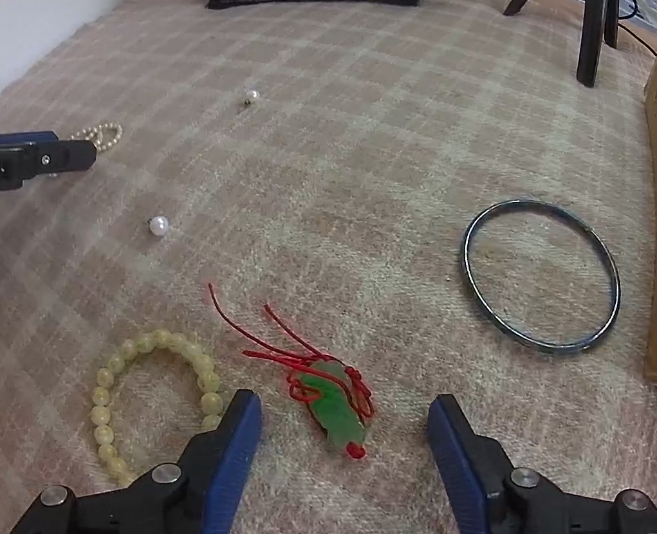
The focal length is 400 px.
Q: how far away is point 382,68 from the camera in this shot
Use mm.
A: Its depth is about 232 mm.
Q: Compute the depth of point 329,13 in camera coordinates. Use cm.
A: The camera is 29.9 cm from point 329,13.
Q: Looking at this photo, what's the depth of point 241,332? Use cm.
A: Close to 14.0 cm.
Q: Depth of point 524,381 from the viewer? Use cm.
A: Estimated at 11.9 cm.
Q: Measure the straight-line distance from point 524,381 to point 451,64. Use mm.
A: About 210 mm.
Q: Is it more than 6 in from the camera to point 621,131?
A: Yes.
